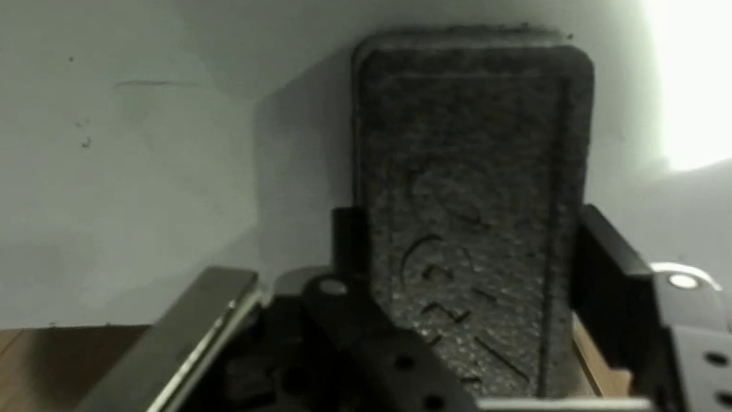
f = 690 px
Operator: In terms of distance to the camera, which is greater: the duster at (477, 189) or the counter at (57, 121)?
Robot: The counter
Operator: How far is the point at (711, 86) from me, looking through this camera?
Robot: 16.9 cm
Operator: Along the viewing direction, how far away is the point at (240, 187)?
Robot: 18.7 cm
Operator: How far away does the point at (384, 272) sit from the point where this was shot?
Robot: 15.7 cm
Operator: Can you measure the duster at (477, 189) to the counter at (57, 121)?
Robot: 11.3 cm
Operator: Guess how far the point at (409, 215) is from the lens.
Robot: 15.5 cm
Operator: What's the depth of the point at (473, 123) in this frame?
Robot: 14.9 cm
